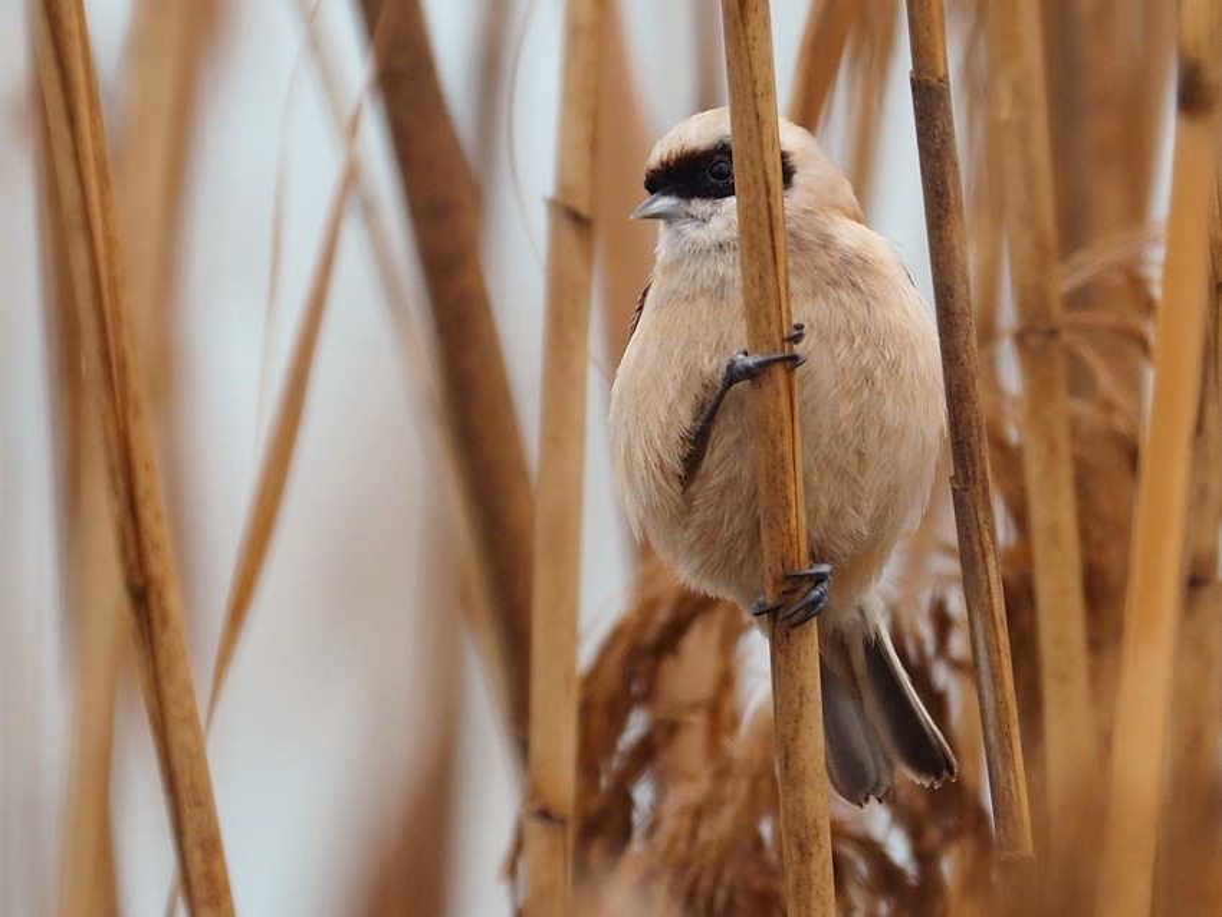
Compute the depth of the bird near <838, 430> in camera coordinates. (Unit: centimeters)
30.5 cm

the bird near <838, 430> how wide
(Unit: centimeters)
4.9 cm

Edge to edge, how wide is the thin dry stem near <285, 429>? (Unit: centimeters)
0.4 cm

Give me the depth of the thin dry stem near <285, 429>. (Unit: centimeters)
30.3 cm

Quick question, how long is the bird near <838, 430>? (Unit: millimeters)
103 mm

